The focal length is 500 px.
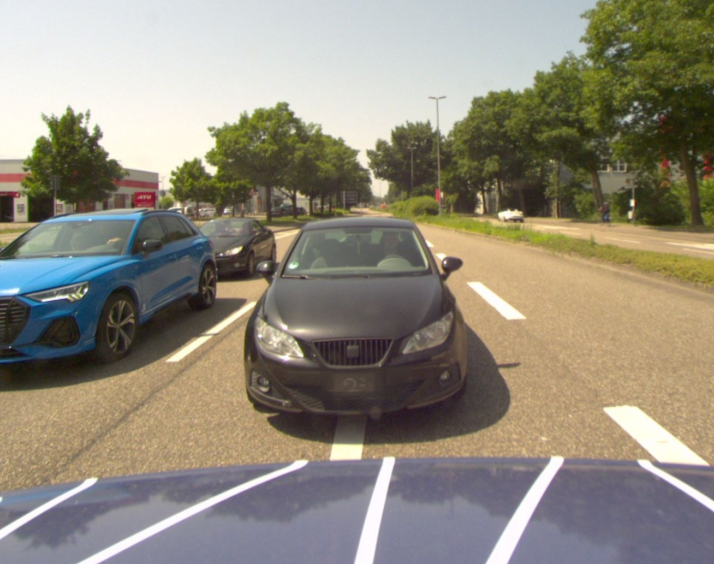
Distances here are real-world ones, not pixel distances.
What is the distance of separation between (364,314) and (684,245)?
20.3 m

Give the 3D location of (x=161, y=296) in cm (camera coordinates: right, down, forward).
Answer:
(-246, 15, 658)

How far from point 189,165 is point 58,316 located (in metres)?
56.0

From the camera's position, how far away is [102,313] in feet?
17.6

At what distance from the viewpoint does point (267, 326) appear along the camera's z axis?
364 centimetres

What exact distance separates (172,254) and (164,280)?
526mm

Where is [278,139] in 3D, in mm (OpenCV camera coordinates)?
(-6654, -12326, 41991)

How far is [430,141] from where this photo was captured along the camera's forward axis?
76123 millimetres

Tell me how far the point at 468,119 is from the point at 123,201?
47.5 meters

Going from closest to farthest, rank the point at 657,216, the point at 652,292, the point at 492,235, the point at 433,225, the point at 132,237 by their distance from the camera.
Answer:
the point at 132,237 < the point at 652,292 < the point at 492,235 < the point at 433,225 < the point at 657,216

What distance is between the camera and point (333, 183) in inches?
2610

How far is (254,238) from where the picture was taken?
1307cm

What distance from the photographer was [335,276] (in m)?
5.52

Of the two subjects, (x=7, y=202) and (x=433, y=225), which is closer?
(x=433, y=225)

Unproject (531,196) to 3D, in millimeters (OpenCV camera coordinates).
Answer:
(23620, -11476, 64261)

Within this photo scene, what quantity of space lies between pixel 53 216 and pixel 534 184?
2352 inches

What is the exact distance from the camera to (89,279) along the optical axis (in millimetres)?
5393

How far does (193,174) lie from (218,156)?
18713 millimetres

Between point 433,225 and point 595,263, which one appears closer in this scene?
point 595,263

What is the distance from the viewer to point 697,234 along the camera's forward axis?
78.3 ft

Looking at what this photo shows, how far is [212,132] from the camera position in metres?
40.0

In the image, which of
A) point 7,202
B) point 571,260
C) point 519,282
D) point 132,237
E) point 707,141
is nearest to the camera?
point 132,237

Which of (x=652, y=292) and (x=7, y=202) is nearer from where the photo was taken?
(x=652, y=292)
